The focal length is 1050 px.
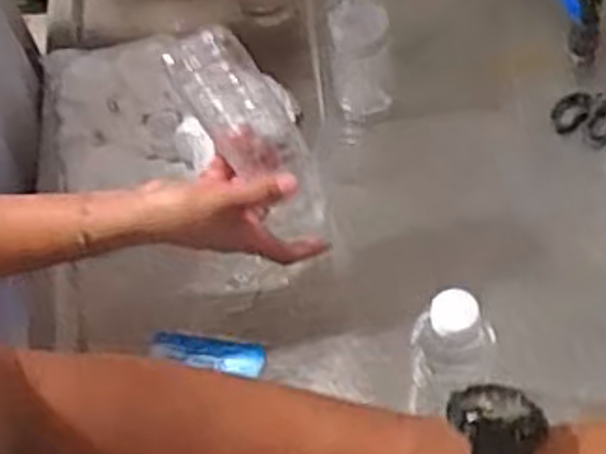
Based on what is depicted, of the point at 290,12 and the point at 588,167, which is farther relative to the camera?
the point at 290,12

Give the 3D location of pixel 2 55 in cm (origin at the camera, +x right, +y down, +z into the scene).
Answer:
(-28.6, -16.6, 104.0)

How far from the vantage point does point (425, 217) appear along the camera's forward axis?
93.1cm

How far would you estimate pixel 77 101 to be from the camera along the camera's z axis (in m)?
0.988

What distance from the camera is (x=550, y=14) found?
1.117m

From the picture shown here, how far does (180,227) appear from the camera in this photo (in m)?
0.785

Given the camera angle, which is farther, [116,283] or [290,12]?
[290,12]

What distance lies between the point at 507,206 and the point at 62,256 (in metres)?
0.386

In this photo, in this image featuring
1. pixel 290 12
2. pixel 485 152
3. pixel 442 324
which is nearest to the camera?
pixel 442 324

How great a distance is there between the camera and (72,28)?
1.158m

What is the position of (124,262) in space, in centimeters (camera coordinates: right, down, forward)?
(-15.2, 3.0, 93.1)

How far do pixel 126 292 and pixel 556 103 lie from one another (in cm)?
43.0

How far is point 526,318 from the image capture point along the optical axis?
843 millimetres

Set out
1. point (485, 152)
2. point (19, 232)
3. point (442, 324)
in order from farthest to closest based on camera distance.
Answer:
point (485, 152), point (19, 232), point (442, 324)

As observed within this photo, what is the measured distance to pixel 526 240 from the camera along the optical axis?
0.900m

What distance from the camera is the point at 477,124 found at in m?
0.986

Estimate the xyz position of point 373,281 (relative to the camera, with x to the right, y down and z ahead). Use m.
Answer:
(0.060, 0.046, 0.891)

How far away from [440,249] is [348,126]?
0.548 ft

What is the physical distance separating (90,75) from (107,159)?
0.082 meters

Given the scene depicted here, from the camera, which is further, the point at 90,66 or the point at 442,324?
the point at 90,66

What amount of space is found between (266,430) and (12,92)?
25.72 inches

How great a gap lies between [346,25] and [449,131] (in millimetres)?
142

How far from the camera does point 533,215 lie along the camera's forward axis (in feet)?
3.018
